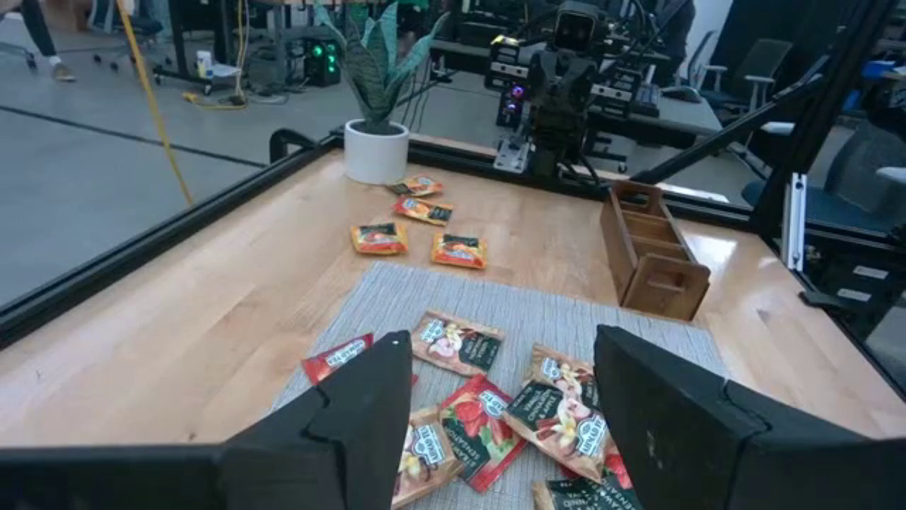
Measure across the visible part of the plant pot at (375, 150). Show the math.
Actual span ≈ 9.1 cm
Opposite edges: (344, 149), (406, 155)
Apparent span = √((406 - 344)² + (155 - 149)²) = 62 px
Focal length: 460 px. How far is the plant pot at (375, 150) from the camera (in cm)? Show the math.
Distance from the camera = focal length × actual span / apparent span = 460 × 9.1 / 62 = 67.5 cm
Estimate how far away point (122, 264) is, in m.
0.409
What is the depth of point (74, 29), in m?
4.823
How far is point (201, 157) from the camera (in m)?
2.785
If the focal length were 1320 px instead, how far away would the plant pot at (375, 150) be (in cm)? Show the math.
Distance from the camera = focal length × actual span / apparent span = 1320 × 9.1 / 62 = 193.7 cm
